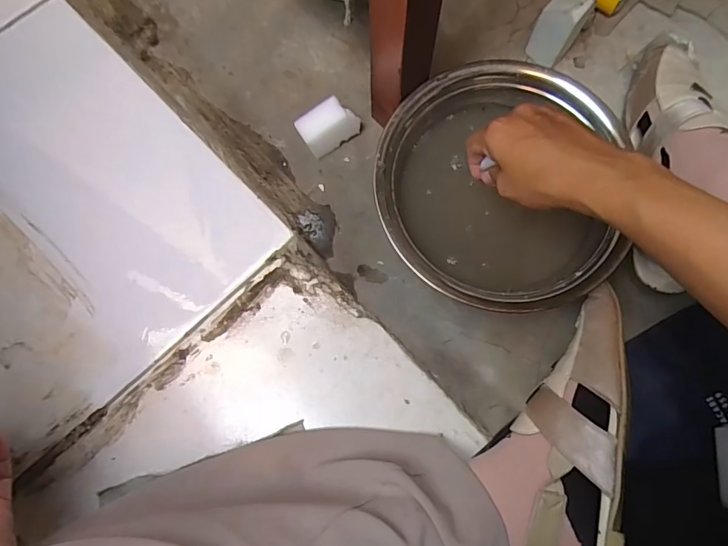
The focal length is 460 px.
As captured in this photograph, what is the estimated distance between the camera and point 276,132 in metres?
0.495

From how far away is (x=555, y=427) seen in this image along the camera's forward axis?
14.12 inches

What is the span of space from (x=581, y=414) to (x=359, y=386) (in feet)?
0.638

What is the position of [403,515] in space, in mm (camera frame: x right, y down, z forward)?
(31, 186, 352)

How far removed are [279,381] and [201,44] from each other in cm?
37.7

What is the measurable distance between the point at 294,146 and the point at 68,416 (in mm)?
330

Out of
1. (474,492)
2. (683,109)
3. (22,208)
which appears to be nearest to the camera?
(474,492)

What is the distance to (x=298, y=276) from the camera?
1.515 ft

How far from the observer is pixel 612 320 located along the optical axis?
1.207ft

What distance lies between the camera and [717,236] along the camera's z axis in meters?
0.235

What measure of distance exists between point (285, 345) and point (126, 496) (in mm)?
174

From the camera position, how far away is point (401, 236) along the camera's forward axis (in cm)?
39.8

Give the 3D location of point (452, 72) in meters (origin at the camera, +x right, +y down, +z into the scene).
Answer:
(0.082, -0.185, 0.419)

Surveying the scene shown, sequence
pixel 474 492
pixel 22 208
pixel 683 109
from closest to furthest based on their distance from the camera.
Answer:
pixel 474 492, pixel 683 109, pixel 22 208

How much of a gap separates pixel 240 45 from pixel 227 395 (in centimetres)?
37.4

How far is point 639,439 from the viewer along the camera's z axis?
40.2cm

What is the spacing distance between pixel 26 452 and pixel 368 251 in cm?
35.6

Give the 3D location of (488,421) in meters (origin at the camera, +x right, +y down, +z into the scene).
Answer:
(0.117, 0.139, 0.424)

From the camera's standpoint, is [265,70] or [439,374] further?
[265,70]

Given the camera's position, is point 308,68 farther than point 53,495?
Yes

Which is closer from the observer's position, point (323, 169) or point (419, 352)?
point (419, 352)

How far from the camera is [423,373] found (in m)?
0.436

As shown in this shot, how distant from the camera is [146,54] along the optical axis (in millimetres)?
520
